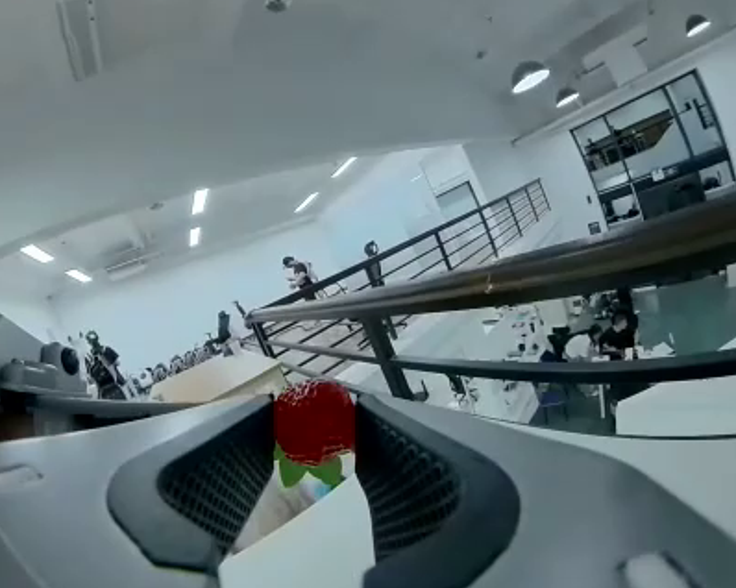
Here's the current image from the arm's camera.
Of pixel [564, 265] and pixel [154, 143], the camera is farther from pixel [154, 143].
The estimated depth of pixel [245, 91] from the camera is 2.0 m.
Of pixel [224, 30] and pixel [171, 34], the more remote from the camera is pixel [224, 30].
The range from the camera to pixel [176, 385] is 1.6 m.
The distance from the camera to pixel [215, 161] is 1.9 m.
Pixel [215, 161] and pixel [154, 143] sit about 0.5 m from each other.
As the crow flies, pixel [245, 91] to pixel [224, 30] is 0.7 m.
